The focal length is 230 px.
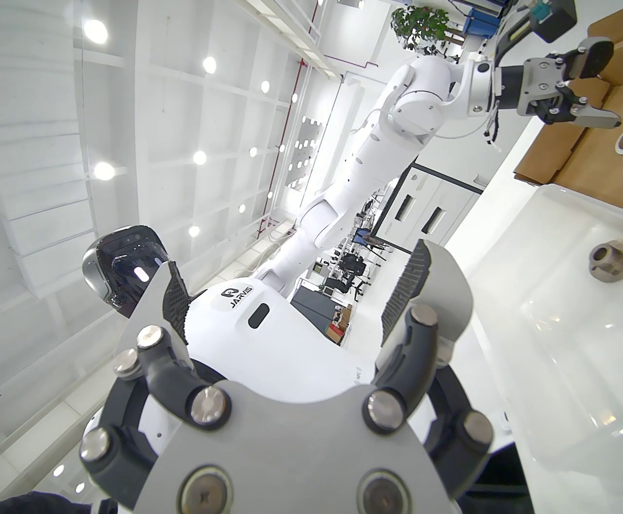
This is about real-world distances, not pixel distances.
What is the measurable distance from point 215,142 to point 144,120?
5.039ft

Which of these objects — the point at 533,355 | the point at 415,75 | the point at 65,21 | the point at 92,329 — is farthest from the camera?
the point at 92,329

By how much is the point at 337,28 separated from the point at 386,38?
130.1 cm

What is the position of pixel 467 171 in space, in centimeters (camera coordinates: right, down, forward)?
(65.6, -30.3, 87.3)

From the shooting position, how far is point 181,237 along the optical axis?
531.1 cm

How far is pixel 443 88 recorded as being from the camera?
0.335 meters

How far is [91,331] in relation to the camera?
4.646 metres

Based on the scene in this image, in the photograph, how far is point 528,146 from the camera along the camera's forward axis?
21.01 inches

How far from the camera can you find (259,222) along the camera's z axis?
7430mm

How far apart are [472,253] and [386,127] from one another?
1.478ft

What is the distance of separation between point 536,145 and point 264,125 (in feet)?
21.039

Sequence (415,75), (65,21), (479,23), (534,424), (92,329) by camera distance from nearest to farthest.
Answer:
(534,424)
(415,75)
(65,21)
(479,23)
(92,329)

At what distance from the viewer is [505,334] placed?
1.241ft

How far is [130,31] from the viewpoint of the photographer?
2.910m

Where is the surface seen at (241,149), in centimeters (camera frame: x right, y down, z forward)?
(-140.7, -238.9, 564.2)

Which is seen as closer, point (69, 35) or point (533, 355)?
point (533, 355)

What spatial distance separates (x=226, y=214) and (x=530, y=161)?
6350 mm

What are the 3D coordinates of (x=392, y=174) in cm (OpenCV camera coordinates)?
(17.5, -14.0, 43.3)

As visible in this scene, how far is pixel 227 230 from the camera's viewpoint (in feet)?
21.541

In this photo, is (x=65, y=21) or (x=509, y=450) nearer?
(x=509, y=450)

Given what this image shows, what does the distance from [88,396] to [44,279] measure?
9.360 feet

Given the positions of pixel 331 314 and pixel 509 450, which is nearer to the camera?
pixel 509 450

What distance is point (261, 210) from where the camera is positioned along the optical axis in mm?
7439
